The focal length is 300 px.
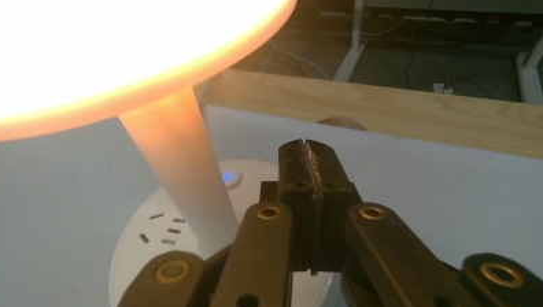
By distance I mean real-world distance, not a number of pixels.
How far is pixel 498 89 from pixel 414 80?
33.4 cm

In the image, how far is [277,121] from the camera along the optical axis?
261 millimetres

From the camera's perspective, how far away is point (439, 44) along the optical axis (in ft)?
5.11

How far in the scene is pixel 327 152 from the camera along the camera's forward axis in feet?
0.33

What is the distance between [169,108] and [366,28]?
1896 mm

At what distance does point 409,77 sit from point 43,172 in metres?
1.46

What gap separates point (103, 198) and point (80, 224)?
23 mm

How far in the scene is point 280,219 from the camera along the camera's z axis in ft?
0.23

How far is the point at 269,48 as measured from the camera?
5.729 feet

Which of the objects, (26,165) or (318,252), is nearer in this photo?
(318,252)

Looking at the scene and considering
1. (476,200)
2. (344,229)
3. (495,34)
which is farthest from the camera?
(495,34)

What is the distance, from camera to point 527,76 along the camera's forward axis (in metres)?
1.27

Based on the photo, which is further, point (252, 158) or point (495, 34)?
point (495, 34)

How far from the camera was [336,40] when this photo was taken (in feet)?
5.68

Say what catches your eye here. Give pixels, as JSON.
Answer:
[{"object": "glowing shade", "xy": [121, 41]}, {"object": "small blue light", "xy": [228, 176]}]

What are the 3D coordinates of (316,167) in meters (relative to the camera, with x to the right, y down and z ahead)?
(0.013, 0.004, 0.090)

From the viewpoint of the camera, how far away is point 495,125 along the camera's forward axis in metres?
0.26

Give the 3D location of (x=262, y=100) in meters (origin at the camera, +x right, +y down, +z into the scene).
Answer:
(-0.010, -0.057, 0.323)
